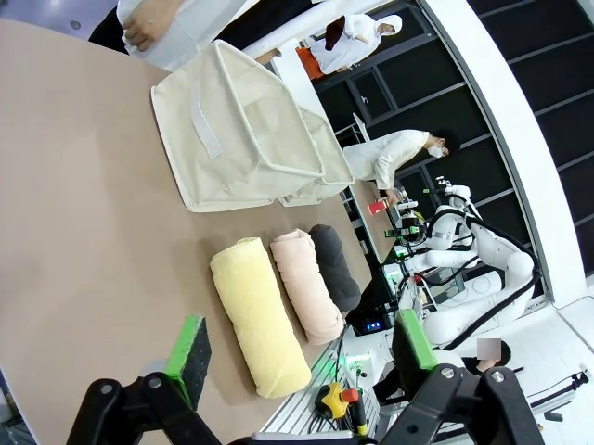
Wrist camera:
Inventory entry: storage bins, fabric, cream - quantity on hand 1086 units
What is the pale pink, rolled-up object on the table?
It is a rolled-up pink towel.

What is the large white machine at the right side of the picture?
A robot arm

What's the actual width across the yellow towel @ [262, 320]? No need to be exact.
8 centimeters

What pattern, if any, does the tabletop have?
None, it's plain tan

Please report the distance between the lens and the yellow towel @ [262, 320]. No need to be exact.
42 centimeters

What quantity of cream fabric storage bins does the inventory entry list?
The entry lists 1086 units on hand.

